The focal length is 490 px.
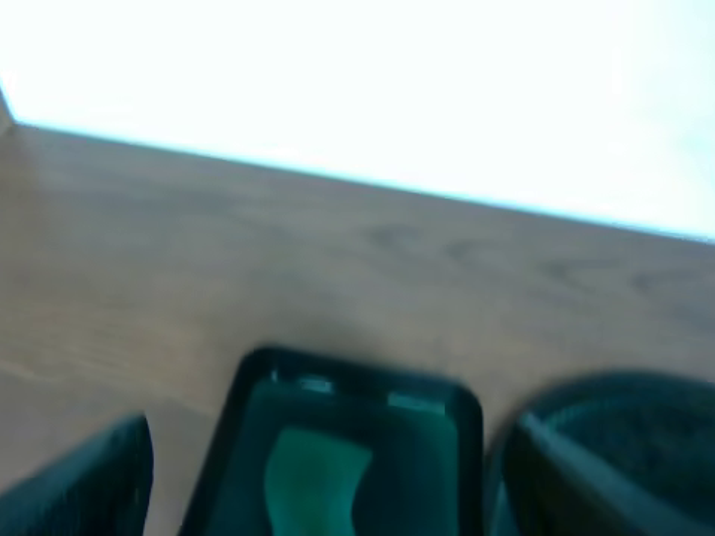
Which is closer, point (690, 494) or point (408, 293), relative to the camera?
point (690, 494)

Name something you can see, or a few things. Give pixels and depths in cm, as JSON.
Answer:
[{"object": "green sponge", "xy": [317, 475], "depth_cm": 33.3}]

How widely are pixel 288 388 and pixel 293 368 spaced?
0.018m

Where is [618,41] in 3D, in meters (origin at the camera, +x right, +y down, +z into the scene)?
(0.242, -0.211, 0.462)

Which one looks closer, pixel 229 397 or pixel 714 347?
pixel 229 397

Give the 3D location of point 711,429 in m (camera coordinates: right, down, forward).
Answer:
(0.296, 0.136, 0.421)

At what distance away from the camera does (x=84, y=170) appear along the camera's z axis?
1.892 feet

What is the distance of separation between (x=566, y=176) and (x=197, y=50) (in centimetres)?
43.5

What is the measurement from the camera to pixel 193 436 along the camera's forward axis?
1.200ft

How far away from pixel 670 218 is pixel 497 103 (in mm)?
263

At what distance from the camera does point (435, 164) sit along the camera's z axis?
0.575 meters

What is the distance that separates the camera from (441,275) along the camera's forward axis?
0.521m

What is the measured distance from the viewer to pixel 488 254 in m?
0.553

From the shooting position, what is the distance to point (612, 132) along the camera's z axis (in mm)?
522

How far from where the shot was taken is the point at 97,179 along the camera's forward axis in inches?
22.37

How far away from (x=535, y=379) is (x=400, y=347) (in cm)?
12.2

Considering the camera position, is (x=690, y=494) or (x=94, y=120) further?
(x=94, y=120)

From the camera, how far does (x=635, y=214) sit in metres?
0.592
